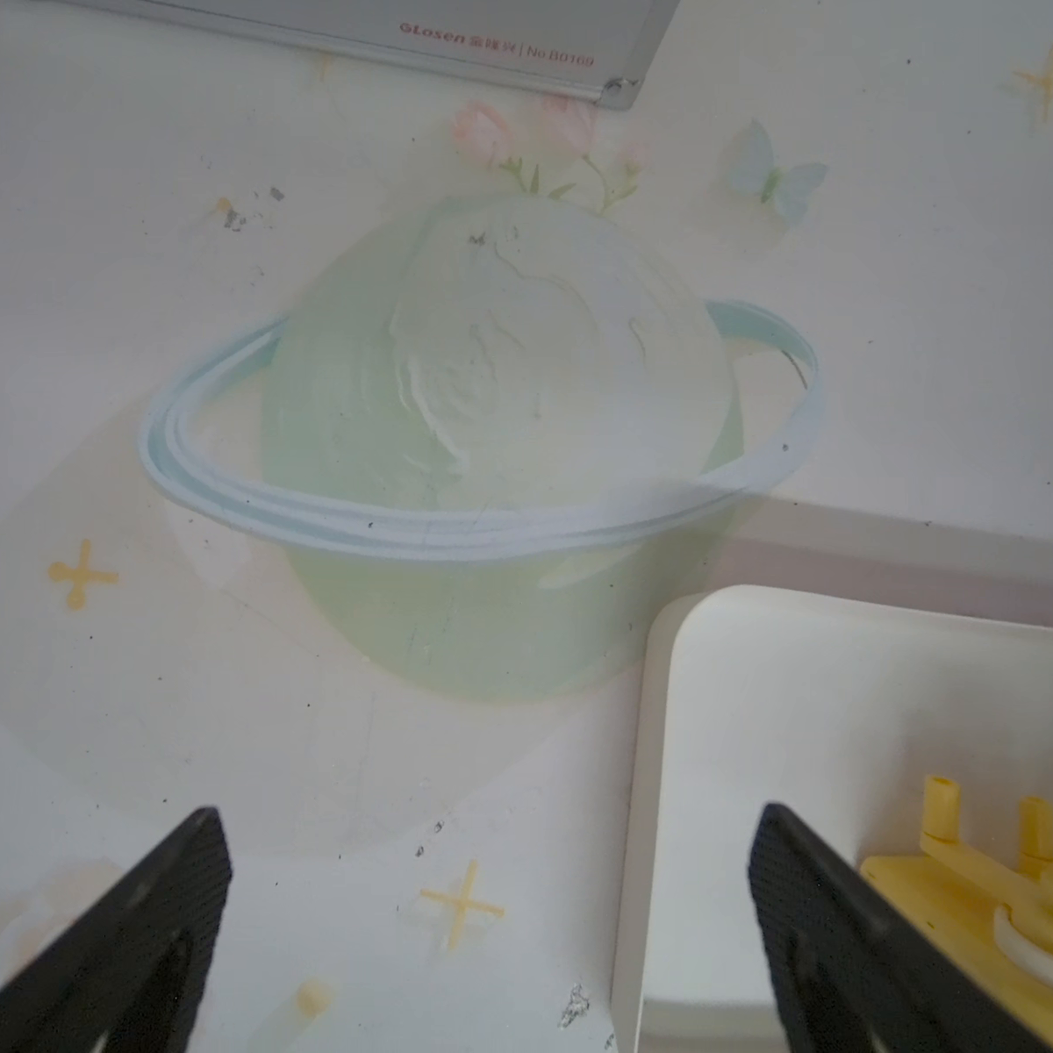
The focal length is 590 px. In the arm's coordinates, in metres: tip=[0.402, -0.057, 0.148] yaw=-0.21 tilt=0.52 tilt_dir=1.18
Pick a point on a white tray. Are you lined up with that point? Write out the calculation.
White tray: at (810, 699)
Going straight down, the gripper lands at: (463, 662)
Offset right in the picture ~ 0.145 m
Offset up in the picture ~ -0.018 m
Picture right, in the arm's axes = (cos(yaw), sin(yaw)) = (cos(-0.21), sin(-0.21)) = (0.978, -0.208)
Picture up, in the arm's axes = (-sin(yaw), cos(yaw)) = (0.208, 0.978)
Move = offset right * picture right + offset up * picture up = 0.145 * (0.978, -0.208) + (-0.018) * (0.208, 0.978) = (0.138, -0.048) m
Target = tip + move = (0.402, -0.057) + (0.138, -0.048) = (0.540, -0.105) m
Distance to move = sqrt(0.138**2 + (-0.048)**2) = 0.146 m
Lined up (within 0.02 m)? 0.146 >= 0.02, so no
